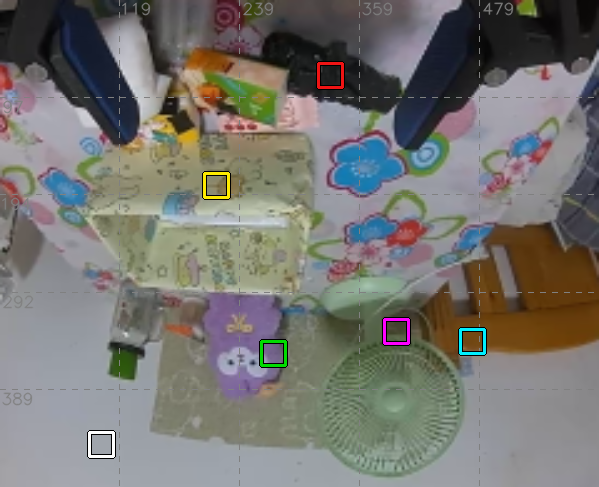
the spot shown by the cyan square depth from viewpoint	65 centimeters
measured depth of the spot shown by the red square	22 centimeters
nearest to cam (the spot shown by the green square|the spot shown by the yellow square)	the spot shown by the yellow square
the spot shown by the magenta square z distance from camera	70 centimeters
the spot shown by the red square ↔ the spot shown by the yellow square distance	12 centimeters
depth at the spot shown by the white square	53 centimeters
